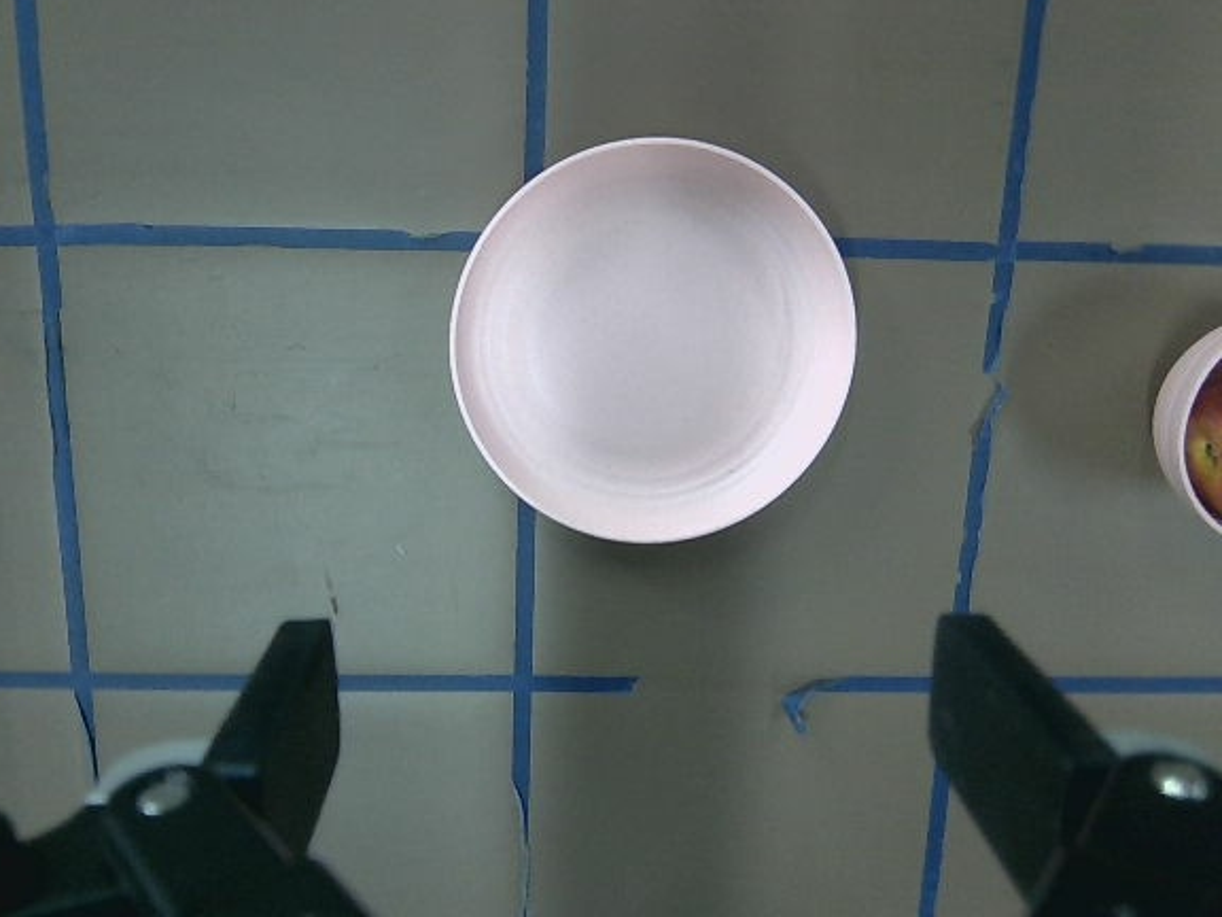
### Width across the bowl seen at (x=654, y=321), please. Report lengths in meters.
Something like 0.20 meters.

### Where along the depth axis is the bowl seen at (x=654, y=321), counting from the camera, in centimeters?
Roughly 50 centimeters.

